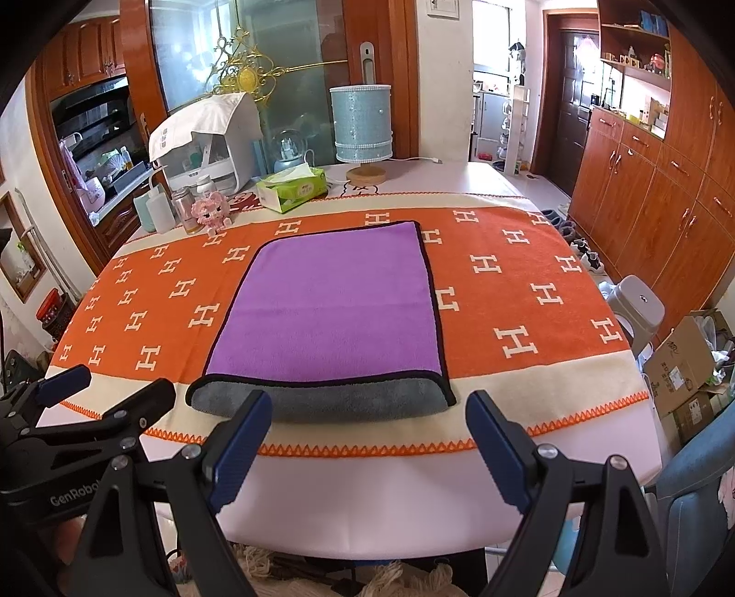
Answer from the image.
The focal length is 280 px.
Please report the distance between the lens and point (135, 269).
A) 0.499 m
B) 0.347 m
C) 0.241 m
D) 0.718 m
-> A
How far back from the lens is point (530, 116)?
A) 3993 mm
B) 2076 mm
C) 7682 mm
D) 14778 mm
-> B
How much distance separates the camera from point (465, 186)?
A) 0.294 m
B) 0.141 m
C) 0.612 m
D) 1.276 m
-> C
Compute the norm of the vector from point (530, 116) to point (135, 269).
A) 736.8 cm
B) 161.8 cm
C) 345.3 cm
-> C
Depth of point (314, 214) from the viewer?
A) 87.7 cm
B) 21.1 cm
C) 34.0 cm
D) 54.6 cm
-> D
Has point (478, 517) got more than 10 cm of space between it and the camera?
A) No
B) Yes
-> B
